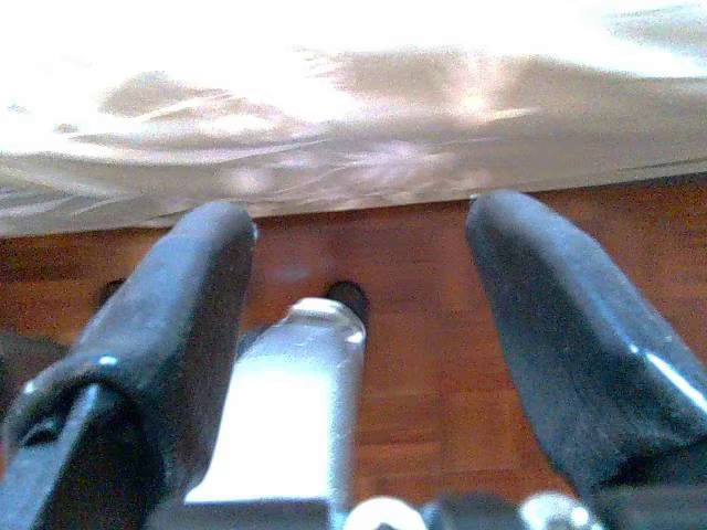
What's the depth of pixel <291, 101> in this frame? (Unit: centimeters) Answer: 29.0 cm
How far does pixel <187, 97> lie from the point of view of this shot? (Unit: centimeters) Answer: 28.0 cm
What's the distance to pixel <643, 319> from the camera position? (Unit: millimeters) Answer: 59 mm
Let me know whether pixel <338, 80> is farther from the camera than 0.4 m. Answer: no
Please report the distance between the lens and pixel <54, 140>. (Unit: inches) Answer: 11.6 in
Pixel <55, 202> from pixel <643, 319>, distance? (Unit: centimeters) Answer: 45.7 cm
